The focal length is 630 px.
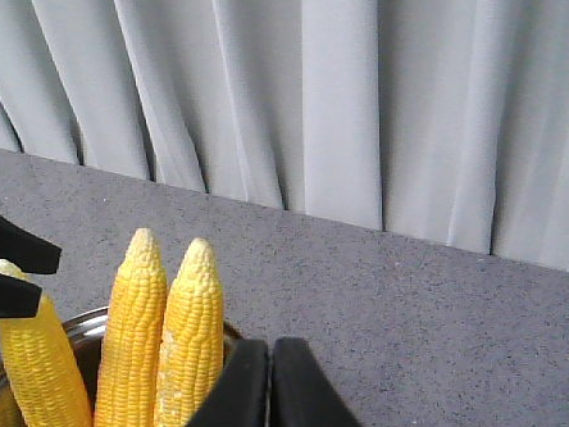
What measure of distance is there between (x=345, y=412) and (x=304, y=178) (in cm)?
70.1

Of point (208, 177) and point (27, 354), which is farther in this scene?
point (208, 177)

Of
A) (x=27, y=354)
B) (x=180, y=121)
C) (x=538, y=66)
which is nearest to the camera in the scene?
(x=27, y=354)

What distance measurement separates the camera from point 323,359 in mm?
634

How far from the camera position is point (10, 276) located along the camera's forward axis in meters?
0.42

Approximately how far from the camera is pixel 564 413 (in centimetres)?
56.2

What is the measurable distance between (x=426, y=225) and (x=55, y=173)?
553 mm

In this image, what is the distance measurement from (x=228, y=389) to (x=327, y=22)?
0.57 m

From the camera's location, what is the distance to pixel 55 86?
2.928ft

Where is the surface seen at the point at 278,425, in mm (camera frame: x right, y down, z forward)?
(-1, 32, 94)

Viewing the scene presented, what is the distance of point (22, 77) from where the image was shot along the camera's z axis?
2.899ft

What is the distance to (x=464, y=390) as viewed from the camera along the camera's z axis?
590 millimetres

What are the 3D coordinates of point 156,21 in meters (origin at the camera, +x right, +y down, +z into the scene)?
(-0.145, -0.219, 0.726)

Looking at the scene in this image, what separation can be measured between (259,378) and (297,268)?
643 mm

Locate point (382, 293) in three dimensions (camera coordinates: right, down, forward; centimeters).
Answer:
(10.8, 8.8, 69.7)

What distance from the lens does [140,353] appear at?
47.5cm

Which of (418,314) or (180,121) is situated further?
(180,121)

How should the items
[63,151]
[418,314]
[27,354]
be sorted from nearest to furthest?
1. [27,354]
2. [418,314]
3. [63,151]

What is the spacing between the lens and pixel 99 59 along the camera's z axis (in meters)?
0.80

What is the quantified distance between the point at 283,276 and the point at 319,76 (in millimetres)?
228

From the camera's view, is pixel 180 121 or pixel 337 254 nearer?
pixel 337 254

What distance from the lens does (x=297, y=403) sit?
3.55 inches
